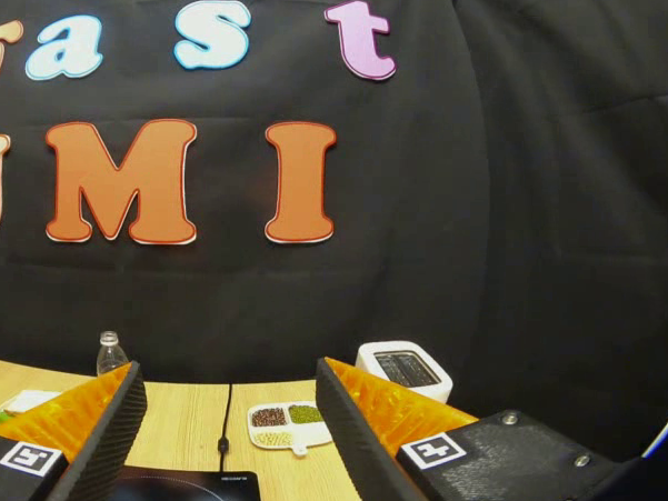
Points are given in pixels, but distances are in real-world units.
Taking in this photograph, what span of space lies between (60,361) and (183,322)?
1.195 ft

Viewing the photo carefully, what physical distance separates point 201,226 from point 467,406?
0.971m

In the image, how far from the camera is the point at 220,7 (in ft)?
2.134

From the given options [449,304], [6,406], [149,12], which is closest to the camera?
[6,406]

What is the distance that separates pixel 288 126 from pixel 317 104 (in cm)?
9.4

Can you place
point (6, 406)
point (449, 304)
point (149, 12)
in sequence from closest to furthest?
point (6, 406), point (149, 12), point (449, 304)

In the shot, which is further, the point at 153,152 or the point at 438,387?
the point at 153,152

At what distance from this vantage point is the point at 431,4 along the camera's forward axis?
84.0 cm

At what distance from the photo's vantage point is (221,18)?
2.152 ft

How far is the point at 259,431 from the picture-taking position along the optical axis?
54.4 cm

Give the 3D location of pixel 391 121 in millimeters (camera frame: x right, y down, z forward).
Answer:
(157, -343, 814)

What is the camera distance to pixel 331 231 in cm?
79.8

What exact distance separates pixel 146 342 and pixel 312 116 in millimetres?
703

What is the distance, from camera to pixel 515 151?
2.805ft

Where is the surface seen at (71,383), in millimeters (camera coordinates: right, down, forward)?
(-549, 372, 592)

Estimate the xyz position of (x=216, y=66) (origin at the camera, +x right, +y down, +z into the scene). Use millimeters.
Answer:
(-240, -469, 668)

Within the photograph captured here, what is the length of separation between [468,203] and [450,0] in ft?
2.561

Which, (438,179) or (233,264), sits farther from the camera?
(438,179)

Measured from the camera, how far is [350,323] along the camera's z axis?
0.846 m

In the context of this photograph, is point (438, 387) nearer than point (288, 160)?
Yes

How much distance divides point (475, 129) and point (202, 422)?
40.15 inches

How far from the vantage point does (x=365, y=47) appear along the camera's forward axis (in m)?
0.777

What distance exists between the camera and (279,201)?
0.752 meters
